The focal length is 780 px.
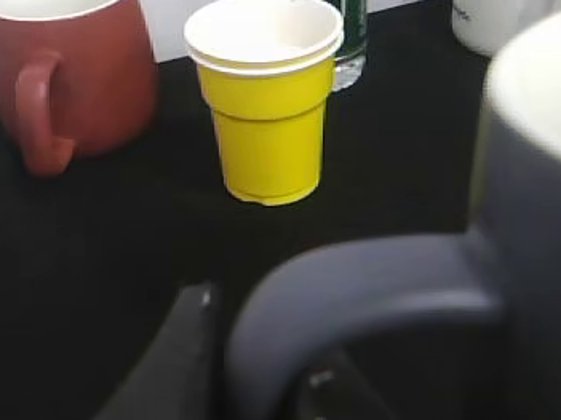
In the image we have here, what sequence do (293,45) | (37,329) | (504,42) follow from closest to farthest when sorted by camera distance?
1. (37,329)
2. (293,45)
3. (504,42)

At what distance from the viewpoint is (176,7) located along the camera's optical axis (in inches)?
18.93

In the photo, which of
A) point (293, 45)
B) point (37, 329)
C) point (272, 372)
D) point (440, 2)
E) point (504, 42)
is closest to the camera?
point (272, 372)

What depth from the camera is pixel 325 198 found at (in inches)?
14.53

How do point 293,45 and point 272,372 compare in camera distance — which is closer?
point 272,372

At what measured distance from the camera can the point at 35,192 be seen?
0.384 meters

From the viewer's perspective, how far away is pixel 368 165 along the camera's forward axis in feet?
1.277

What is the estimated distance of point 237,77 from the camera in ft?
1.063

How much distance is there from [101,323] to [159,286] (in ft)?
0.093

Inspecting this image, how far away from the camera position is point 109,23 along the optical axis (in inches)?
14.83

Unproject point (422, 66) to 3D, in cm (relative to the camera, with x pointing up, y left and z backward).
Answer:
(8.6, -8.5, -47.3)

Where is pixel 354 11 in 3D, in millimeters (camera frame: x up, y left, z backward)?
(110, -41, -432)

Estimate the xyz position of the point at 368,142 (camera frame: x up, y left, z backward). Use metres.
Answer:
(0.035, -0.045, -0.407)

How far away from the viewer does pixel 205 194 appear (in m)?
0.375

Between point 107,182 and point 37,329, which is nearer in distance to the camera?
point 37,329

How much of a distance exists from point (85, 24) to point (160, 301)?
0.470 feet

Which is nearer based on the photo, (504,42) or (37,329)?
(37,329)

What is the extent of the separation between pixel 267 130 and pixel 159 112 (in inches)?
4.74

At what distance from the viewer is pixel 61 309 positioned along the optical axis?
31.8cm

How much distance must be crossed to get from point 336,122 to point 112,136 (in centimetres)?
12.0

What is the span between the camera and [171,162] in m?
0.399

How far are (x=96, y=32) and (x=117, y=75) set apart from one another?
0.025m

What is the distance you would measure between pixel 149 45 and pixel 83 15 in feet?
0.168
